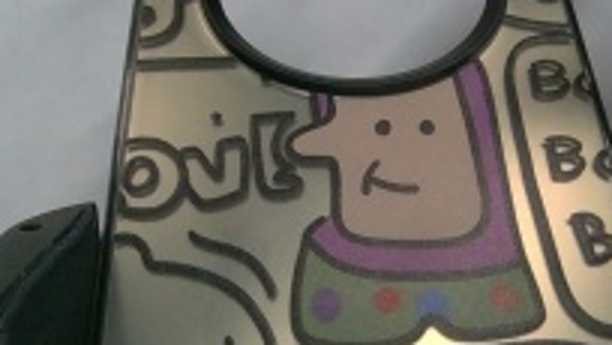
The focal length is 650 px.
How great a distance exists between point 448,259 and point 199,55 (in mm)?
50

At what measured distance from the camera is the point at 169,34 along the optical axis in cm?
10.8

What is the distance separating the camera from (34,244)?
8.0 centimetres

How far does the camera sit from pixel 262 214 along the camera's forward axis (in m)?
0.09

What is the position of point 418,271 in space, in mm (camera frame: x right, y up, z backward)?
(15, -13, -86)

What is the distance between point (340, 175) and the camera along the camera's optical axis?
3.67 inches

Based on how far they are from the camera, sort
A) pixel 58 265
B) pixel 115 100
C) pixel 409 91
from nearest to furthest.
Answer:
1. pixel 58 265
2. pixel 409 91
3. pixel 115 100

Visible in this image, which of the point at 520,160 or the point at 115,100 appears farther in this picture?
the point at 115,100

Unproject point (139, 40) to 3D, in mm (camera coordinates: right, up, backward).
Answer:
(-27, 21, -107)

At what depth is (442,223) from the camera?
0.293ft

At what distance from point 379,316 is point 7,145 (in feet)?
0.36

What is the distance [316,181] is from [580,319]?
0.130 ft

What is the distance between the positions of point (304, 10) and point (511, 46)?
11.4 centimetres

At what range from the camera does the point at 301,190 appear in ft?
0.30

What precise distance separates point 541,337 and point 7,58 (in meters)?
0.14

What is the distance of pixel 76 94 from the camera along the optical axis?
0.17 metres

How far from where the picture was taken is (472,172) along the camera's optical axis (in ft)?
0.31

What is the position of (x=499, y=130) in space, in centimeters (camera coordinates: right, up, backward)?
(2.9, 0.6, -9.7)

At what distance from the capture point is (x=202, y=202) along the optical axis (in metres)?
0.09

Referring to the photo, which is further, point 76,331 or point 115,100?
point 115,100

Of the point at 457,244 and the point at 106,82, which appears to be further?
the point at 106,82

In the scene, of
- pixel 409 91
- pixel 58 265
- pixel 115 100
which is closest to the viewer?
pixel 58 265
